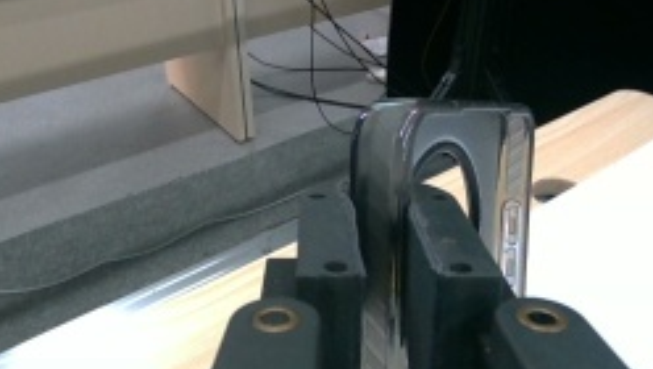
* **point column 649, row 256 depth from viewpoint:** 0.40 m
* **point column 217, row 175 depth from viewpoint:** 1.69 m
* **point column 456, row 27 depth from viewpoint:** 1.50 m
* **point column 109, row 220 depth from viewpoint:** 1.53 m
